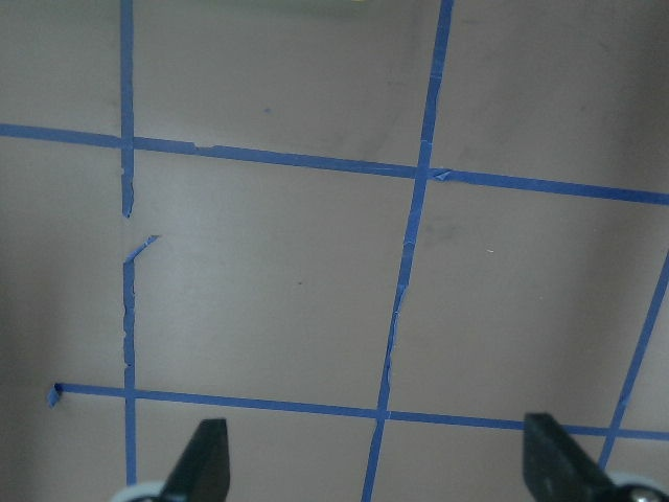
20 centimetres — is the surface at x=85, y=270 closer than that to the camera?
No.
